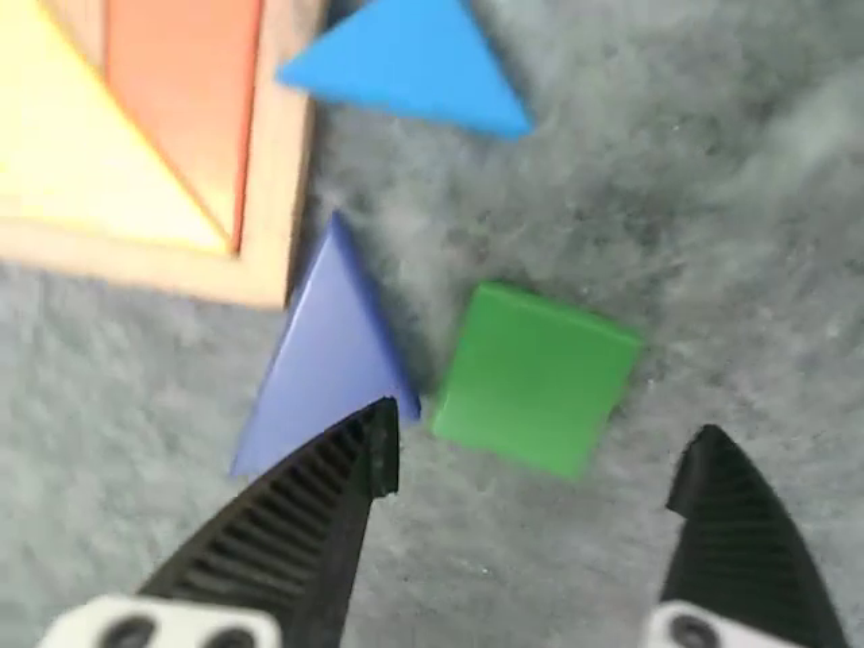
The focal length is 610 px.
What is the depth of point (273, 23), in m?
0.108
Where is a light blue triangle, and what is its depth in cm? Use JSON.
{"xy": [407, 61], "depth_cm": 11.1}
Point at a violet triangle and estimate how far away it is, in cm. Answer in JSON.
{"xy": [326, 357], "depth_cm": 13.0}
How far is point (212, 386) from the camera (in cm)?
14.4
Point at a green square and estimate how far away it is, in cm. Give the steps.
Location: (533, 380)
Endpoints: (454, 354), (613, 407)
Apparent span = √((613 − 454)² + (407 − 354)²) = 168 px
Real span ≈ 3.6 cm
Depth = focal length × real span / apparent span = 610 × 3.6 / 168 = 13.1 cm
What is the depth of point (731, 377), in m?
0.140
